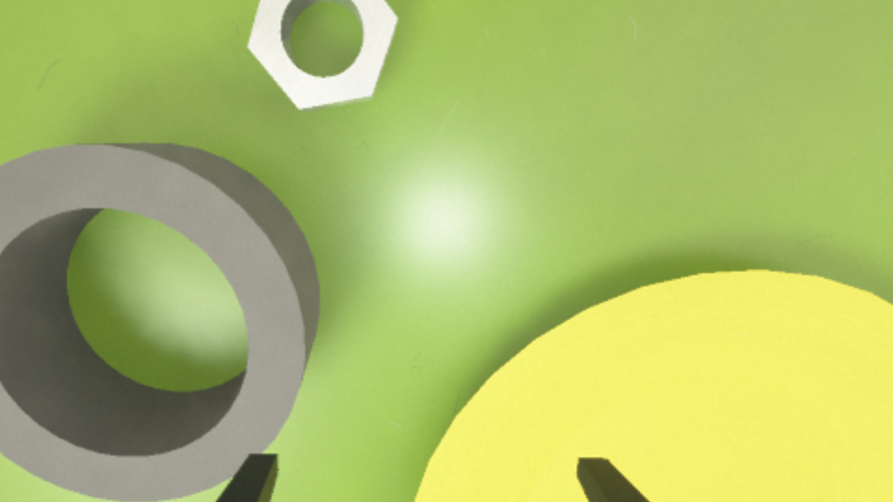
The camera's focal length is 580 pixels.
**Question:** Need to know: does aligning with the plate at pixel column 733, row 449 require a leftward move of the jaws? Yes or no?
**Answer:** no

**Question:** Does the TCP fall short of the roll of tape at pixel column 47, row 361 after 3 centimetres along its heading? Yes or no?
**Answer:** yes

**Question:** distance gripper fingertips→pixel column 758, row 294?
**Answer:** about 13.7 centimetres

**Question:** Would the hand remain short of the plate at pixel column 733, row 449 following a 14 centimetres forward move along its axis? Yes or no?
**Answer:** no

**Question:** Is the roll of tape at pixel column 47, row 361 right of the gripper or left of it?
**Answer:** left

